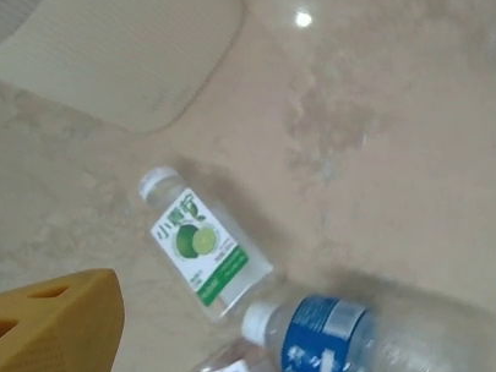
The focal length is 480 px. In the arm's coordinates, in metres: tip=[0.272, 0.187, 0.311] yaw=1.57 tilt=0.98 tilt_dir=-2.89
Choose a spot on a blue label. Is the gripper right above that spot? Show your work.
Blue label: pixel (317, 356)
Where the gripper would land: (461, 339)
Gap right in the image ≈ -0.086 m
Gap up in the image ≈ -0.011 m
Image right, in the arm's axes = (cos(yaw), sin(yaw)) = (cos(1.57), sin(1.57)) = (0.001, 1.000)
Image up, in the arm's axes = (-sin(yaw), cos(yaw)) = (-1.000, 0.001)
Move = gap right × image right + gap up × image up = -0.086 × (0.001, 1.000) + (-0.011) × (-1.000, 0.001) = (0.011, -0.086) m
Goal = tip + move = (0.272, 0.187) + (0.011, -0.086) = (0.283, 0.101) m
Distance to move = √(0.011² + (-0.086)²) = 0.087 m
Lined up (within 0.02 m)? 0.087 ≥ 0.02, so no
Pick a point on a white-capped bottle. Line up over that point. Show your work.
White-capped bottle: pixel (214, 255)
Where the gripper would land: (461, 339)
Gap right in the image ≈ -0.183 m
Gap up in the image ≈ 0.063 m
Image right, in the arm's axes = (cos(yaw), sin(yaw)) = (cos(1.57), sin(1.57)) = (0.001, 1.000)
Image up, in the arm's axes = (-sin(yaw), cos(yaw)) = (-1.000, 0.001)
Move = gap right × image right + gap up × image up = -0.183 × (0.001, 1.000) + 0.063 × (-1.000, 0.001) = (-0.063, -0.183) m
Goal = tip + move = (0.272, 0.187) + (-0.063, -0.183) = (0.209, 0.004) m
Distance to move = √((-0.063)² + (-0.183)²) = 0.194 m
Already lined up (within 0.02 m)? 0.194 ≥ 0.02, so no
